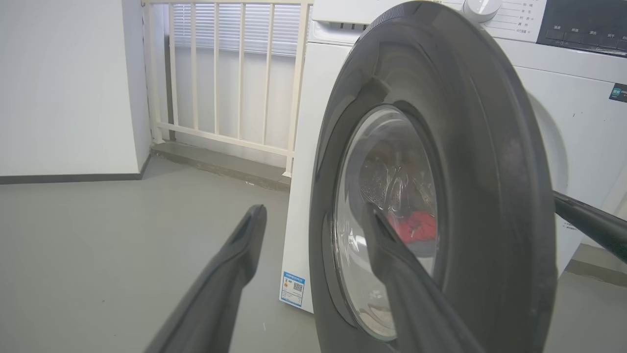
[INFO] the point at 89,12 distance from viewpoint: 1.10 m.
[INFO] distance from camera to the point at 228,208: 1.26 m.
[INFO] farther of the point at 115,231 and the point at 126,188: The point at 126,188.
[INFO] the dark skirting strip at 68,178 depth from viewpoint: 1.33 m.
[INFO] distance the dark skirting strip at 68,178 to the low grey kerb at 220,166: 0.86 m.
[INFO] lens-to-point at 209,60 distance: 1.41 m.
[INFO] camera-to-low grey kerb at 220,166 distance: 1.60 m.
